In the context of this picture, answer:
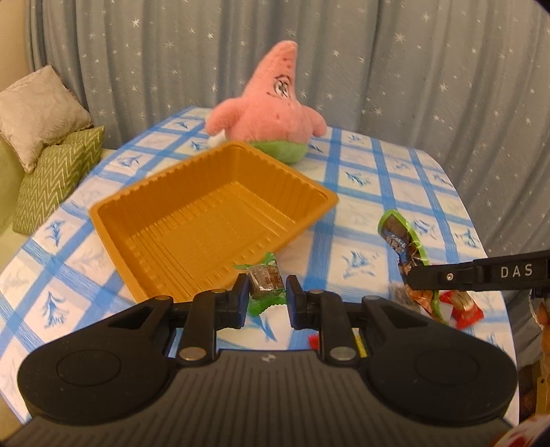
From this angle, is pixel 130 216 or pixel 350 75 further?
pixel 350 75

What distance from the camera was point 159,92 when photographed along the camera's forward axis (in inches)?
31.91

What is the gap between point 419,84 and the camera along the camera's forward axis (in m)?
0.598

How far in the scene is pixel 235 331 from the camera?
256 millimetres

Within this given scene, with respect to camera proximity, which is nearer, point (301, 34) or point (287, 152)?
point (287, 152)

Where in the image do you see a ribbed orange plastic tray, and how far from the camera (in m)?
(206,220), 0.377 m

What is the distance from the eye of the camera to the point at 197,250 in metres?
0.332

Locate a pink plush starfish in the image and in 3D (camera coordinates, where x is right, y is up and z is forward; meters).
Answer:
(272, 107), at (0.006, 0.190, 0.412)

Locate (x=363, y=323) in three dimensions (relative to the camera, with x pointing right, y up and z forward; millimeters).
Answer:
(36, -40, 87)

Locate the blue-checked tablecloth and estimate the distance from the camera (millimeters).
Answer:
[361,193], 463 millimeters

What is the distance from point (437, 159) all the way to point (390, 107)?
23.6cm

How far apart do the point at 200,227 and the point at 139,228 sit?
95 mm

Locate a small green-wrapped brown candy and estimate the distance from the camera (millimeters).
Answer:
(266,280), 151 millimeters

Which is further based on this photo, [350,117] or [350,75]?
[350,117]

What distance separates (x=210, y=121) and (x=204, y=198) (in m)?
0.134

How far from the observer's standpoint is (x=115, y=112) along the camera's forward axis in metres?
0.928

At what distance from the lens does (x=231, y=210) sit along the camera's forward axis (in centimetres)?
39.6

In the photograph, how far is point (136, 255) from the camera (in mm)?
315

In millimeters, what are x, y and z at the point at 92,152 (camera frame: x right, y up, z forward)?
(-681, 252, 799)

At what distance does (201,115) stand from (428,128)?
0.708 metres

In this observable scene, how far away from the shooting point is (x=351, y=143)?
637 mm
